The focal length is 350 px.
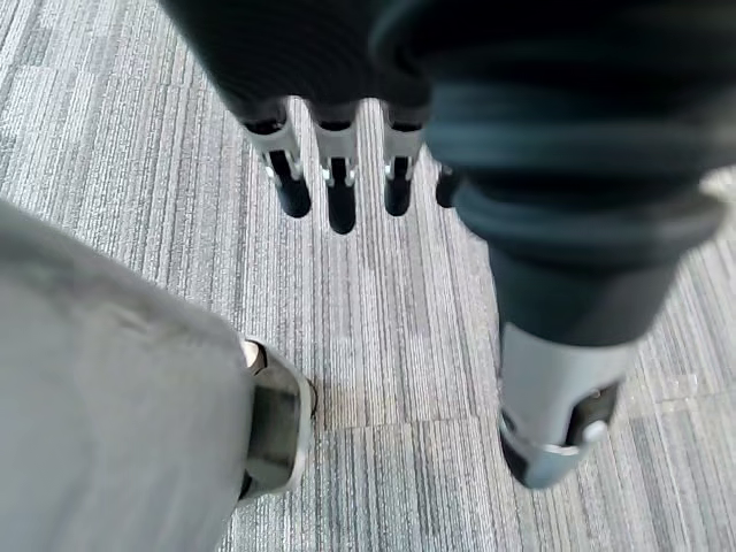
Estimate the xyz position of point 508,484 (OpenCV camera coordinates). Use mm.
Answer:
(163, 248, 434)

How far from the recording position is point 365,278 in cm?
47.7

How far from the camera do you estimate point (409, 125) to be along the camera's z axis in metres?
0.117

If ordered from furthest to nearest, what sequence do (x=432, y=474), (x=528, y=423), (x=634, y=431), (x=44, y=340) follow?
1. (x=634, y=431)
2. (x=432, y=474)
3. (x=44, y=340)
4. (x=528, y=423)

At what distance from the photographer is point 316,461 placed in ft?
1.283

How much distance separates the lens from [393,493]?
15.69 inches

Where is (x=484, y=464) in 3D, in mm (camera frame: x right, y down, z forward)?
(133, 223, 435)

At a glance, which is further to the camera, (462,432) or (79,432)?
(462,432)

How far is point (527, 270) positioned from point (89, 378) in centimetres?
15.4

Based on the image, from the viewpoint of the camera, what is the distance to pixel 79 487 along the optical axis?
4.61 inches

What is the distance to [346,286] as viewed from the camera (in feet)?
1.530

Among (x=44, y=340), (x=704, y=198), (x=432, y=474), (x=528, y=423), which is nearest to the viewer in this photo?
(x=704, y=198)

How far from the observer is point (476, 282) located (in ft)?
1.713

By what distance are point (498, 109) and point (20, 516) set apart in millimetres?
159

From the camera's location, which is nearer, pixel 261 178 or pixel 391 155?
pixel 391 155

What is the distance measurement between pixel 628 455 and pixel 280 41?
638 millimetres

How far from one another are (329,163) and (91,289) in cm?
10.8

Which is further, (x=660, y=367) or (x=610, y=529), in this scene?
(x=660, y=367)

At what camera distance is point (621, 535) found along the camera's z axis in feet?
1.489

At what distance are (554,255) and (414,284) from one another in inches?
17.36

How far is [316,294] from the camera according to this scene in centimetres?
45.3

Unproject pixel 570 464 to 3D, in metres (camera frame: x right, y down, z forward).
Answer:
(0.045, 0.042, 0.082)

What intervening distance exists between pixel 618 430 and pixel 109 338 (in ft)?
2.004
